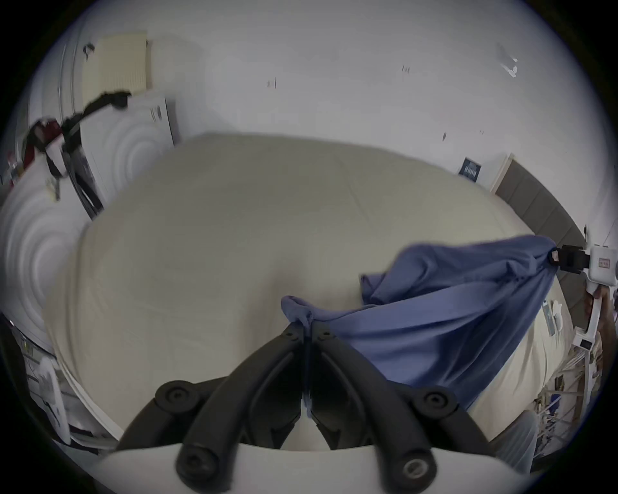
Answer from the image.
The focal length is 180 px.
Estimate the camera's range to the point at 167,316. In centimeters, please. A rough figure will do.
21
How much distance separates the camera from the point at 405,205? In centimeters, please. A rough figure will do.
45
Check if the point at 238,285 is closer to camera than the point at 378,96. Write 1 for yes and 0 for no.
1
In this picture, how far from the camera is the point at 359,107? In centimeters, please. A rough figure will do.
71
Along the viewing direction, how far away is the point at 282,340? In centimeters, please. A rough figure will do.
9
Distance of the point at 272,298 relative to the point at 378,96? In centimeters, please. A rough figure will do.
99
